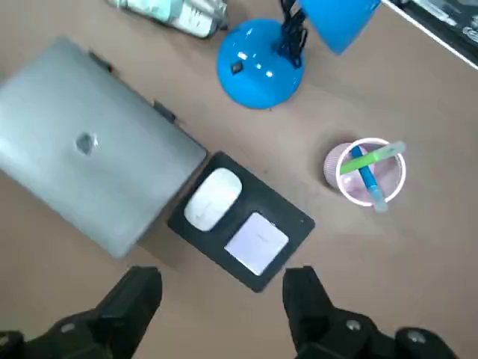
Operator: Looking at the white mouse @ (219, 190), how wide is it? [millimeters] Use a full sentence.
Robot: In reality, the white mouse @ (219, 190) is 59 mm wide.
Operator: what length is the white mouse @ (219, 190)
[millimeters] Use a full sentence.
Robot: The estimate for the length of the white mouse @ (219, 190) is 111 mm.
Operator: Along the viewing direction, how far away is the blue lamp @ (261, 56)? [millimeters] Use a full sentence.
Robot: The photo places the blue lamp @ (261, 56) at a depth of 458 mm.
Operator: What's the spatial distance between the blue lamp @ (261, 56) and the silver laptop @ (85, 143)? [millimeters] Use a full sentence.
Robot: From the blue lamp @ (261, 56) to the silver laptop @ (85, 143) it is 305 mm.
